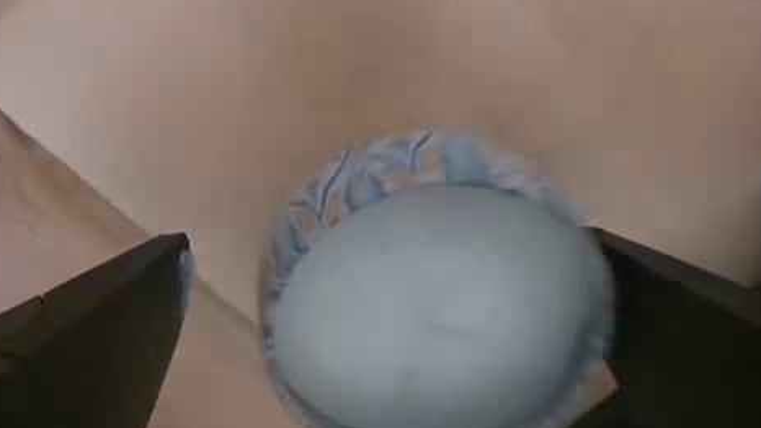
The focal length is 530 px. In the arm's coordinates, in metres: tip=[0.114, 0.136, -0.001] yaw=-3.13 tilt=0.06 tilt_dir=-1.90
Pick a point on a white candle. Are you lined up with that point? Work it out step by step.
White candle: pixel (431, 296)
Where the gripper would land: (387, 246)
Error right in the picture ≈ 0.005 m
Error up in the picture ≈ 0.004 m
Picture right, in the arm's axes = (cos(yaw), sin(yaw)) = (cos(-3.13), sin(-3.13)) = (-1.000, -0.012)
Picture up, in the arm's axes = (-sin(yaw), cos(yaw)) = (0.012, -1.000)
Move = error right * picture right + error up * picture up = 0.005 * (-1.000, -0.012) + 0.004 * (0.012, -1.000) = (-0.005, -0.004) m
New position = tip + move = (0.114, 0.136) + (-0.005, -0.004) = (0.109, 0.132) m
Distance to move = sqrt((-0.005)^2 + (-0.004)^2) = 0.006 m
Lined up (within 0.02 m)? 0.006 < 0.02, so yes
